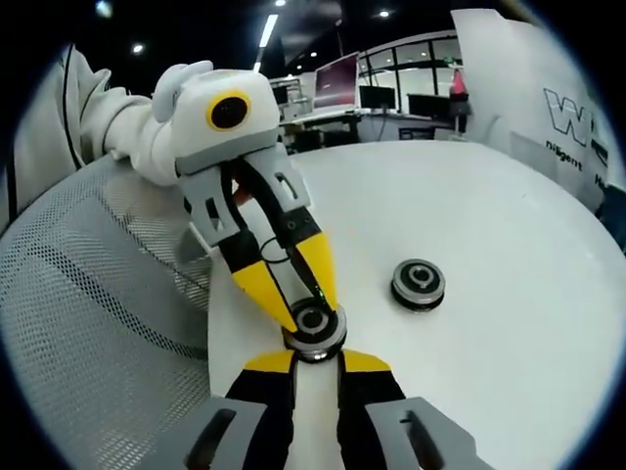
**Question:** How far away does pixel (335, 98) sit from the point where this was shot (cm)? A rough figure will do. Leave out the unit.
**Answer:** 66

**Question:** Compute the depth of pixel (468, 293) in camera coordinates. Use cm. A rough figure will do. Leave out the unit.
**Answer:** 14

**Question:** How far apart, point to point, are pixel (468, 293) and pixel (225, 152) (cm)? A rough figure will do. Leave out the unit.
**Answer:** 21

**Question:** Compute the depth of pixel (318, 93) in camera coordinates. Use cm. A rough figure will do. Leave out the unit.
**Answer:** 76

**Question:** how far away is pixel (276, 251) from the camera in this shot
Use cm. A rough figure will do. Leave out the unit.
**Answer:** 21

